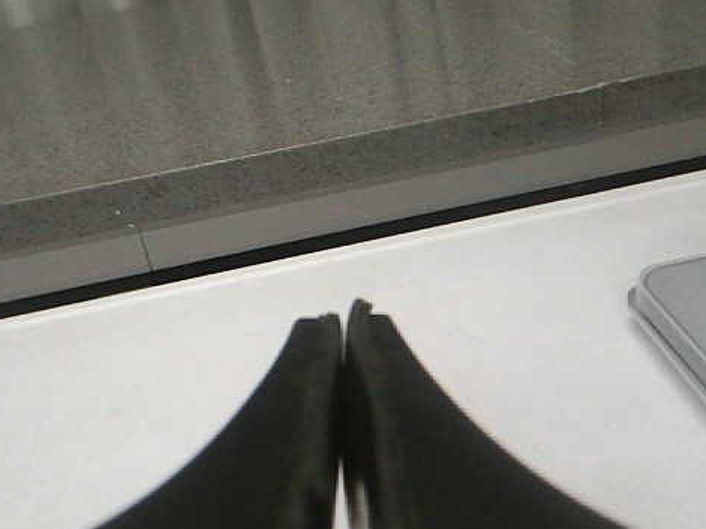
So how far away from us is the spot at pixel [394, 484] in this picture?
Answer: roughly 7.4 centimetres
Is it the case that the spot at pixel [72, 132] lies farther from the camera than the spot at pixel [421, 369]?
Answer: yep
What's the distance to the spot at pixel [6, 348] from the camera position?
Answer: roughly 54.5 centimetres
the camera and the spot at pixel [646, 114] more than 34 centimetres apart?
Answer: yep
Give an estimate of the distance between the spot at pixel [567, 523] and the spot at pixel [6, 348].
Answer: roughly 55.2 centimetres
Give me the depth of the spot at pixel [442, 237].
Answer: roughly 58.9 centimetres
